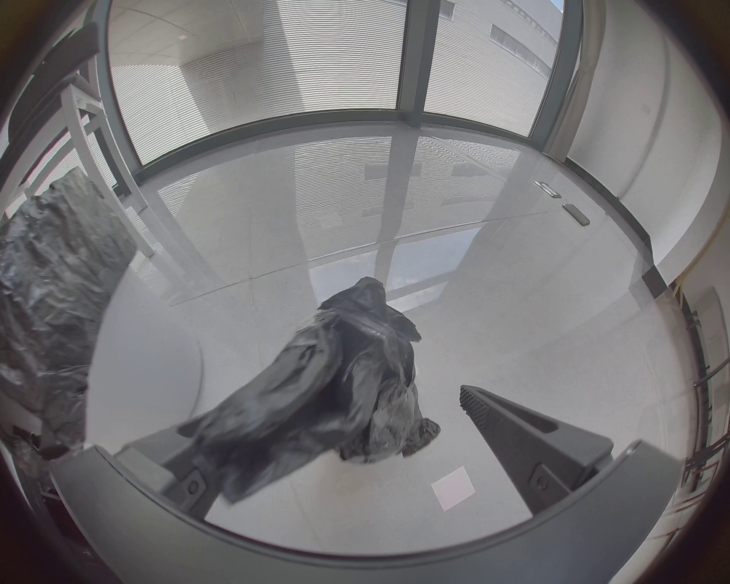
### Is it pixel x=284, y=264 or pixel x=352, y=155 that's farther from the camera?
Pixel x=352, y=155.

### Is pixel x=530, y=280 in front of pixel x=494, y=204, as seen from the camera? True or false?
True.

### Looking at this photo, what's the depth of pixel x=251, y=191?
41.2 cm.

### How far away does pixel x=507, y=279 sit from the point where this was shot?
28.7 cm.

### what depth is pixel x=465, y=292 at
26.8 cm.

